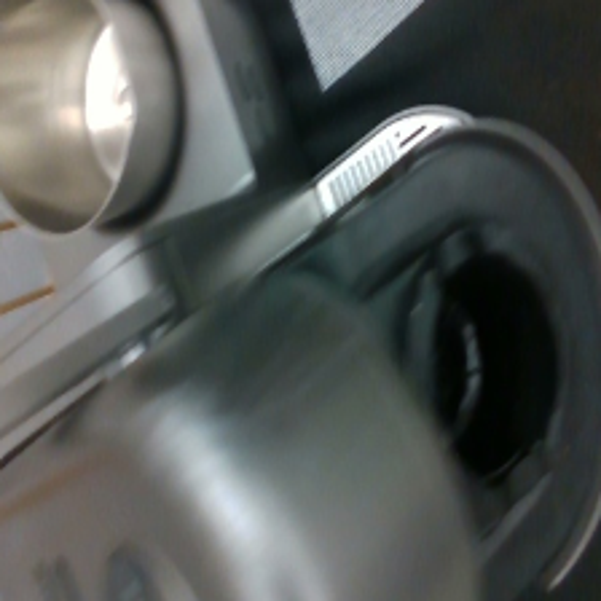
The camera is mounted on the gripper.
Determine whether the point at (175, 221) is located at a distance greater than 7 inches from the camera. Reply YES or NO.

YES

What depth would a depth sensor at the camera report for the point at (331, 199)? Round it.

~19 inches

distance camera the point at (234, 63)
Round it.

~15 inches

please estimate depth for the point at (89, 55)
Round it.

~17 inches

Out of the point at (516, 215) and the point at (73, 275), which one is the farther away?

the point at (73, 275)

